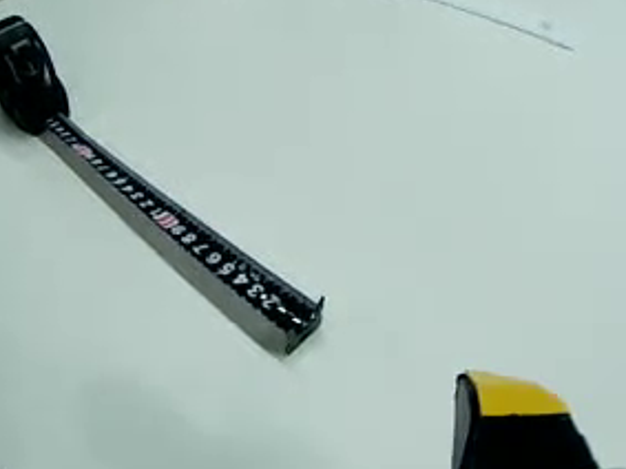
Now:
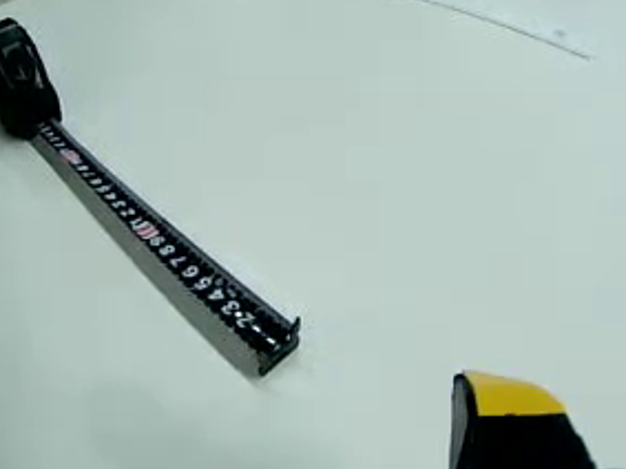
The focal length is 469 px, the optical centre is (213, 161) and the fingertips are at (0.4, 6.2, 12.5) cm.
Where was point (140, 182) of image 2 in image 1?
[154, 174]
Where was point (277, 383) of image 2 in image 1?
[301, 362]
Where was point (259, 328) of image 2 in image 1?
[284, 308]
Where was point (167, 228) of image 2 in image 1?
[186, 218]
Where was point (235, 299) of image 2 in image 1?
[259, 283]
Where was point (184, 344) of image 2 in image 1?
[207, 328]
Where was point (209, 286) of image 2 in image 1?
[232, 271]
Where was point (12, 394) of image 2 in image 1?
[22, 389]
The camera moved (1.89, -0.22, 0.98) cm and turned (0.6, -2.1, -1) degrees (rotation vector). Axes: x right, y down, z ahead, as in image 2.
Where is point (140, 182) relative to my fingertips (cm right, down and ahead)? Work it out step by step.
In image 1: (154, 174)
Lens distortion: small
Corrected for the turn = (154, 174) rotated by (-0.6, 2.1, 1) degrees = (171, 178)
Parallax in x = 171 − 140 = 31 px
Pixels from centre = 171 − 213 = -42 px
Depth = (focal length × move right − pixels from centre × move ahead) ÷ parallax = (469 × 1.89 − (-42) × 0.98) ÷ 31 = (886.41 − (-41.16)) ÷ 31 = 927.57 ÷ 31 = 29.9 cm
Right of the camera = (x − centre x) × depth ÷ focal length = (140 − 213) × 29.9 ÷ 469 = -4.7 cm
Down from the camera = (y − centre y) × depth ÷ focal length = (182 − 161) × 29.9 ÷ 469 = 1.3 cm
Offset = (right, down, depth) − fingertips = (-4.7, 1.3, 29.9) − (0.4, 6.2, 12.5) = (-5.1, -4.9, 17.4) cm
Between the fingers? no
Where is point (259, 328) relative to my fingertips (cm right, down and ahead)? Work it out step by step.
In image 1: (284, 308)
Lens distortion: small
Corrected for the turn = (284, 308) rotated by (-0.6, 2.1, 1) degrees = (299, 316)
Parallax in x = 299 − 259 = 40 px
Pixels from centre = 299 − 213 = 86 px
Depth = (focal length × move right − pixels from centre × move ahead) ÷ parallax = (469 × 1.89 − 86 × 0.98) ÷ 40 = (886.41 − 84.28) ÷ 40 = 802.13 ÷ 40 = 20.1 cm
Right of the camera ≈ 2.1 cm
Down from the camera ≈ 7.5 cm
Offset = (right, down, depth) − fingertips = (2.1, 7.5, 20.1) − (0.4, 6.2, 12.5) = (1.7, 1.3, 7.6) cm
Between the fingers? no
